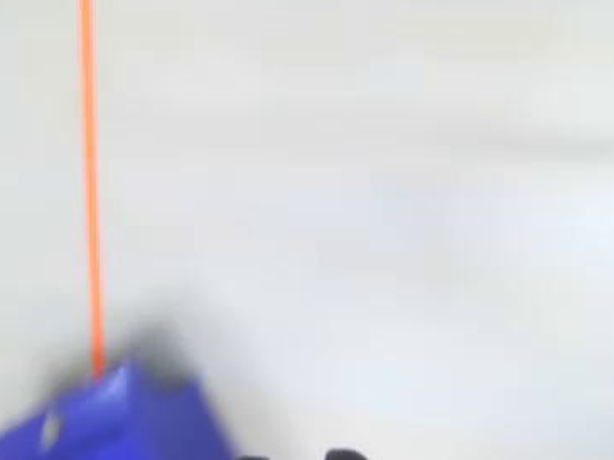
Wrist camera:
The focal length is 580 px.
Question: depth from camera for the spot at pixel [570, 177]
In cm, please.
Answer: 24.0cm

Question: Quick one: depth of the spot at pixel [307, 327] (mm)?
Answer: 266mm

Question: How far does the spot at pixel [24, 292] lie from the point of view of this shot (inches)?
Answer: 12.3in

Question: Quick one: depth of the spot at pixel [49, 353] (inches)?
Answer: 12.1in

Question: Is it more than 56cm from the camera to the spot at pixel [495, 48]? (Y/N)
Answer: N

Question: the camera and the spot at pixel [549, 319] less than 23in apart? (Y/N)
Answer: Y

